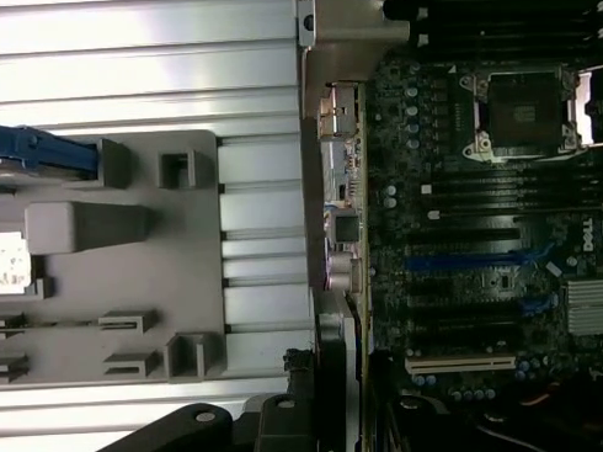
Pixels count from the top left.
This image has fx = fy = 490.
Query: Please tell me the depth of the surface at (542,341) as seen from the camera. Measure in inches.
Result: I'd estimate 15.4 inches.
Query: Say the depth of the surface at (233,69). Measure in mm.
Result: Roughly 407 millimetres from the viewpoint.
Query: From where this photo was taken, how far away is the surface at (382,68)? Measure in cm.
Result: Approximately 38.4 centimetres.
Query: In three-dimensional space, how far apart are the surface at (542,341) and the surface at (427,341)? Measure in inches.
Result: I'd say 3.7 inches.
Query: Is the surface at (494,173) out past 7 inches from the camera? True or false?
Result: true
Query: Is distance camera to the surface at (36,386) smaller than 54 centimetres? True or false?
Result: true
